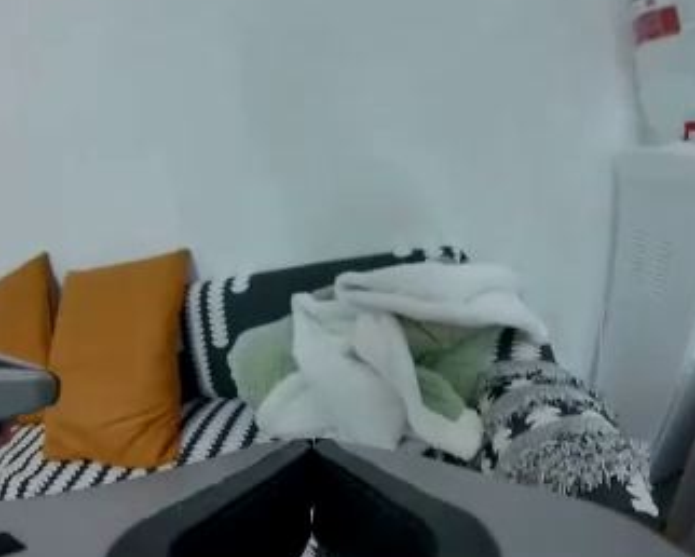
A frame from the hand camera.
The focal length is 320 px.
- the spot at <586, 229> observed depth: 0.706 metres.
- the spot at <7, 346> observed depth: 0.693 metres.
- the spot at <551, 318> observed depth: 0.788 metres.
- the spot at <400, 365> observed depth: 0.446 metres.
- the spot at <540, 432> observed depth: 0.325 metres.
